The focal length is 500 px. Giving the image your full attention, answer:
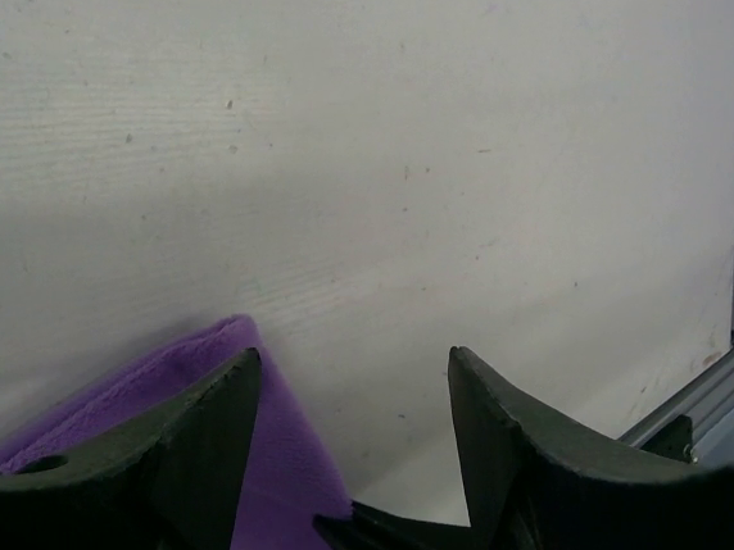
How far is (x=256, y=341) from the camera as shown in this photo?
0.23 meters

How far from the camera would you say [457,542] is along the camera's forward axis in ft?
0.59

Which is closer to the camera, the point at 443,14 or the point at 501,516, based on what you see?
the point at 501,516

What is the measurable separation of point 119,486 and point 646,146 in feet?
1.51

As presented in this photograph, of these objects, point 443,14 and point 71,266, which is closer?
point 71,266

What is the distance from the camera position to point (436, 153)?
28.4cm

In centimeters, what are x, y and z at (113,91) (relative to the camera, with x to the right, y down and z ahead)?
(-9.6, -7.0, 19.1)

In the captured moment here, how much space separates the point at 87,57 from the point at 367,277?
0.513 feet

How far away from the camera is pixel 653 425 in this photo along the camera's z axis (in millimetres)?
483

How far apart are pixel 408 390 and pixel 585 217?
198mm

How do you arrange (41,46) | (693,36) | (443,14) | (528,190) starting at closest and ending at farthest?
(41,46) → (443,14) → (528,190) → (693,36)

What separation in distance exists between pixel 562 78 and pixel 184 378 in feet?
1.00

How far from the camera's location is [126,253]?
0.662 ft

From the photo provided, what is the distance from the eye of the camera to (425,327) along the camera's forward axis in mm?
298

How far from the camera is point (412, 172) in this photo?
0.907 ft

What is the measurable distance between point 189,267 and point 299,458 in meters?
0.09

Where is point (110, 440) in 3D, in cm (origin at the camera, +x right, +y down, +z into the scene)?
(-4.2, 2.7, 8.3)

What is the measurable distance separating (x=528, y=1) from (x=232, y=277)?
0.827 feet

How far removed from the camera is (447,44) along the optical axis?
278 mm

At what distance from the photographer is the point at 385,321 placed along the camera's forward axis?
0.28 meters

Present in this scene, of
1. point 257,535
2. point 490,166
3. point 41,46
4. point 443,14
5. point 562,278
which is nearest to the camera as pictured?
point 41,46

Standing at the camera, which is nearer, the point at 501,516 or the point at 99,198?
the point at 501,516

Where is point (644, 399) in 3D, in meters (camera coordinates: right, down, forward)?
(0.269, 0.120, 0.473)
